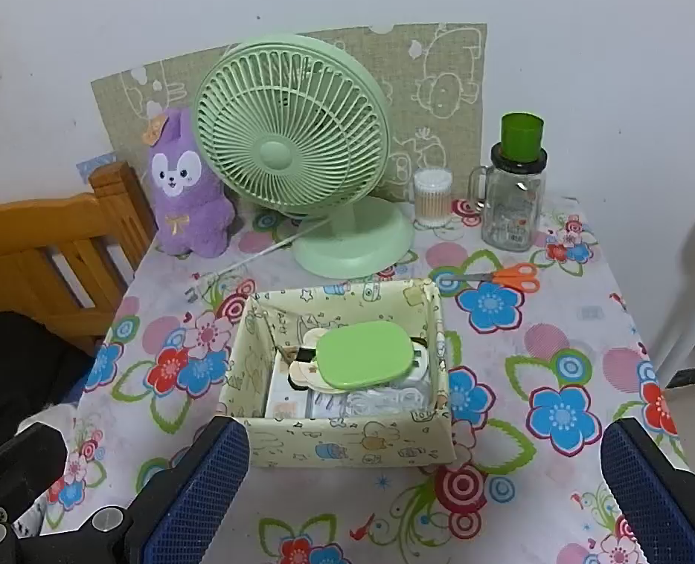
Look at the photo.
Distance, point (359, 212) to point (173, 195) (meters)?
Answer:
~0.276 meters
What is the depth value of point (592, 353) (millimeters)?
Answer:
~459 millimeters
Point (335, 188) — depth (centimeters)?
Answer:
~47.4 centimeters
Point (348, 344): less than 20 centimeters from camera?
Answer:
No
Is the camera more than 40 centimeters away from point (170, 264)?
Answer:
Yes
